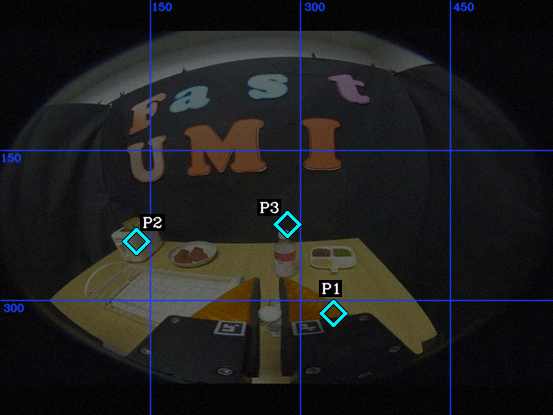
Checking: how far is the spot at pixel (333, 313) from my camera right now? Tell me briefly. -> It's about 8.6 cm away.
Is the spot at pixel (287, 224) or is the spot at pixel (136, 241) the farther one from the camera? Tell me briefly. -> The farther one is the spot at pixel (287, 224).
